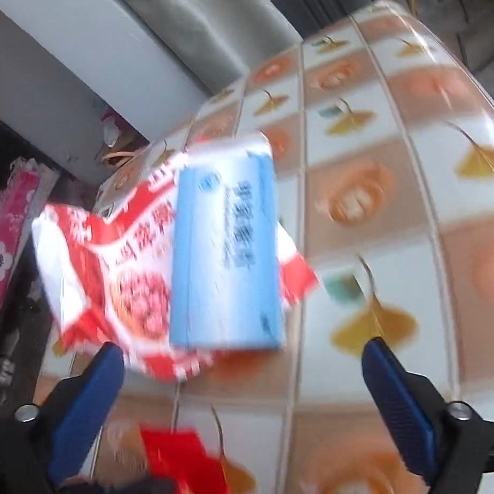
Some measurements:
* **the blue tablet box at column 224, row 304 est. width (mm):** 69
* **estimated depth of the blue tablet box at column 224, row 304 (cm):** 19.9
